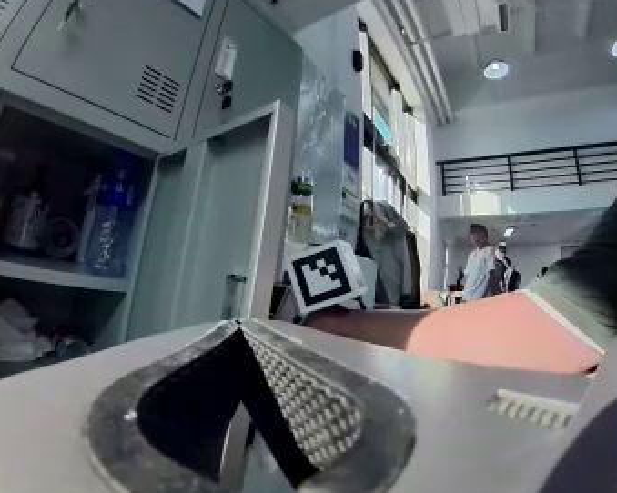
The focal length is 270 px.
Looking at this photo, is the point at (x=26, y=33) or the point at (x=352, y=117) farther from where the picture was taken?
A) the point at (x=352, y=117)
B) the point at (x=26, y=33)
Answer: A
Which is farther out, the point at (x=483, y=115) or the point at (x=348, y=295)?
A) the point at (x=483, y=115)
B) the point at (x=348, y=295)
Answer: A
Of the two, the point at (x=171, y=282) and the point at (x=239, y=4), which is closest to the camera?
A) the point at (x=171, y=282)
B) the point at (x=239, y=4)
Answer: A
Find the real distance, not the image one, between the point at (x=239, y=4) and the point at (x=348, y=295).
A) 45.9 cm
B) 32.4 cm
C) 64.9 cm
Answer: C
i need the depth for the point at (x=383, y=153)
A) 706.3 cm
B) 2475.4 cm
C) 377.3 cm
D) 1322.3 cm
Answer: C
